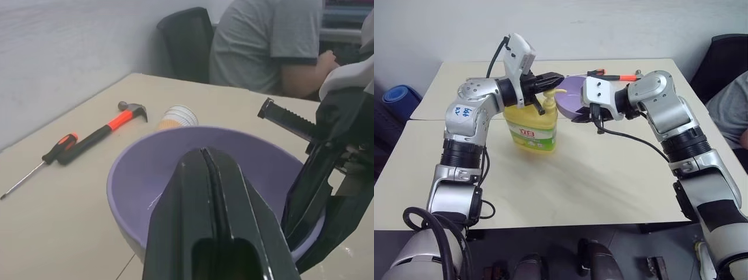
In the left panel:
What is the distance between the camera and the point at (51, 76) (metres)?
0.579 metres
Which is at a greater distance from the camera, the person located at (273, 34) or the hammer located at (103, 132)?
the person
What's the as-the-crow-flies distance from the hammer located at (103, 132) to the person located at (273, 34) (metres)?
0.585 metres
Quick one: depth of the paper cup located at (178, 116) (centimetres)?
50.5 centimetres
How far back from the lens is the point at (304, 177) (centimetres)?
15.7 centimetres
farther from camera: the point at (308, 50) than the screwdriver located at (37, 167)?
yes
